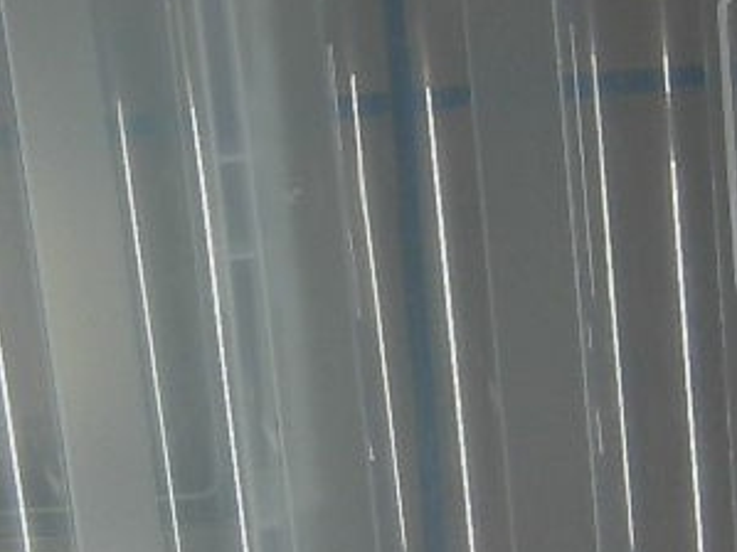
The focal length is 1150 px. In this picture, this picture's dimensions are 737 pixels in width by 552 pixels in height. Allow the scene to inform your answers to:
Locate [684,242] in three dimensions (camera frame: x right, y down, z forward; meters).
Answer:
(0.136, -0.015, 0.503)

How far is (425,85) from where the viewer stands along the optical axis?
484 mm

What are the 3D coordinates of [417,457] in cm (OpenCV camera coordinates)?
(2.2, 8.0, 52.1)

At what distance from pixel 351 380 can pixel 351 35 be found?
0.496 ft

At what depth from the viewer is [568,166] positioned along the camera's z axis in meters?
0.494

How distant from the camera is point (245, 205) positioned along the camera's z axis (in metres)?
0.492

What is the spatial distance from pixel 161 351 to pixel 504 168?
169 mm

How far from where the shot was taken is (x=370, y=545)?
529 millimetres

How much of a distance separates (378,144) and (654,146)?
0.387ft

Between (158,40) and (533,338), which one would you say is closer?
(158,40)

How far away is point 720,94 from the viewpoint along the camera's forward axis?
1.605 ft

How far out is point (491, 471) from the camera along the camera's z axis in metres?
0.524

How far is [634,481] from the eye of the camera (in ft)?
1.729

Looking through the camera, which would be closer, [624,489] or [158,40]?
[158,40]

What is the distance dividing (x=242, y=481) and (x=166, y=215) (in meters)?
0.125

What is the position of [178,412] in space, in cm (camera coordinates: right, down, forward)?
(-8.4, 6.0, 51.0)

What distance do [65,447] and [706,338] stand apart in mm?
285

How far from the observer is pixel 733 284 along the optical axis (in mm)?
508

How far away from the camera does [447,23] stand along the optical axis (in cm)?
47.9

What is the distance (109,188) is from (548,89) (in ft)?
0.629
